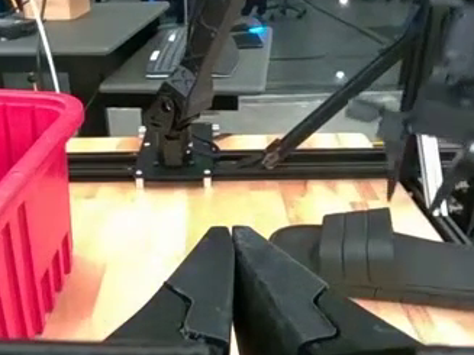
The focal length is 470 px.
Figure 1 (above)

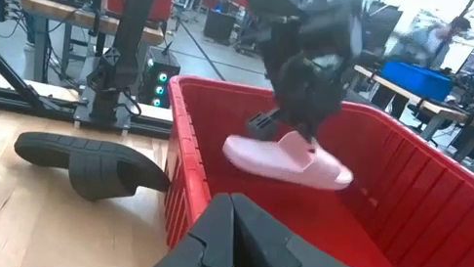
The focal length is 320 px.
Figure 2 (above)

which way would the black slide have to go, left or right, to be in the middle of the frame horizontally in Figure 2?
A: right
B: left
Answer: A
